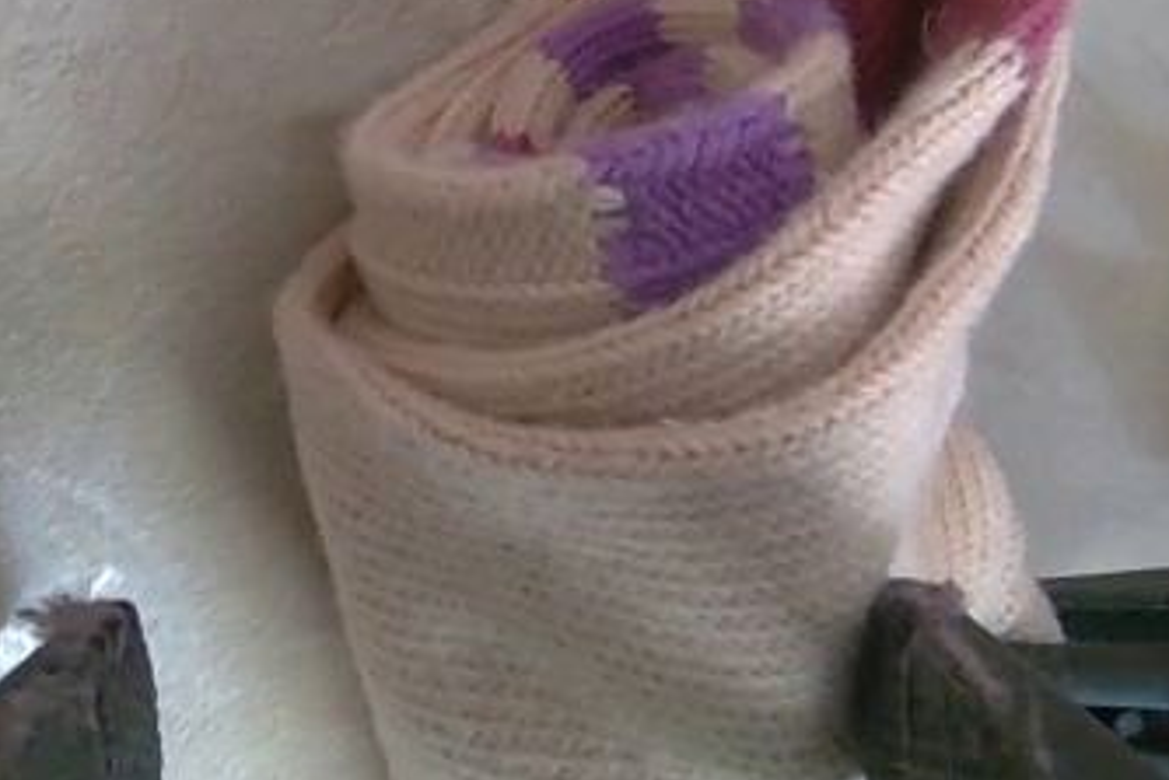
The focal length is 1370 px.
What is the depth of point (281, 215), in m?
0.113
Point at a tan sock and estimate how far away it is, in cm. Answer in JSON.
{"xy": [638, 515], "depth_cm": 8.2}
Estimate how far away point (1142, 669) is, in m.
0.126
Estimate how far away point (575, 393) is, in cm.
8.3
